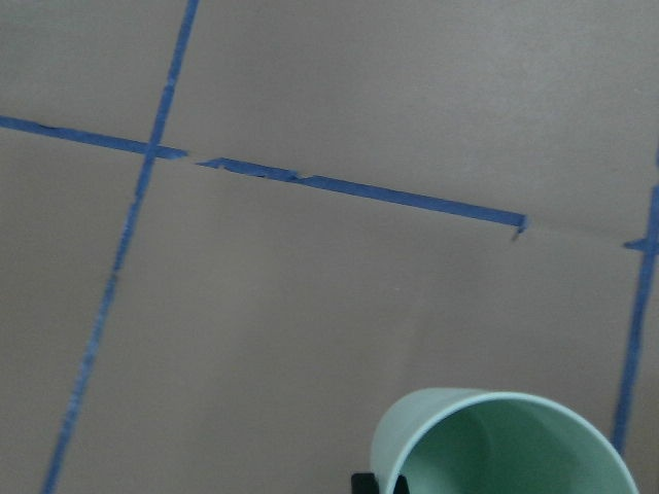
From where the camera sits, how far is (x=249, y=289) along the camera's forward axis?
1.221 feet

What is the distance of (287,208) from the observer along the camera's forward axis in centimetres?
37.9

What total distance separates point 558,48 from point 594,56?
0.028m

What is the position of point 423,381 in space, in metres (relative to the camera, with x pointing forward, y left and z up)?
(0.350, -0.068, -0.100)

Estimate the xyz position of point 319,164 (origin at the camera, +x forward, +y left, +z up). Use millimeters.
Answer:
(383, 9, 65)

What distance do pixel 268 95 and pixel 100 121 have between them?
14.7 centimetres

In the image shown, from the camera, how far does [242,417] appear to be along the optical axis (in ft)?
1.173

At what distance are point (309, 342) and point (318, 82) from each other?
0.692 ft

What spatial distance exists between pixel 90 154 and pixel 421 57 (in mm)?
289

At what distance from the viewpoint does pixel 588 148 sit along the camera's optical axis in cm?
36.4

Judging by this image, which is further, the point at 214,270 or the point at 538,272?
the point at 214,270

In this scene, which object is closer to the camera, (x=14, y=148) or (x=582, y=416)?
(x=582, y=416)

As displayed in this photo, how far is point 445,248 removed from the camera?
0.363 metres

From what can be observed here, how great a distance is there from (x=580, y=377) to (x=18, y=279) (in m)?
0.445

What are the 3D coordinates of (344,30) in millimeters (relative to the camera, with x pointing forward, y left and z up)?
(399, -11, 180)

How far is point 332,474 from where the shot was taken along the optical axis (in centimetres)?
34.5

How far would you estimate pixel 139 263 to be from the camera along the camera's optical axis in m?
0.384

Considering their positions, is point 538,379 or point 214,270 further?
point 214,270

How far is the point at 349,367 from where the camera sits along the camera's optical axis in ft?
1.168

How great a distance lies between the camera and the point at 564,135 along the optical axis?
36.7cm

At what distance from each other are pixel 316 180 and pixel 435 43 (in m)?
0.149
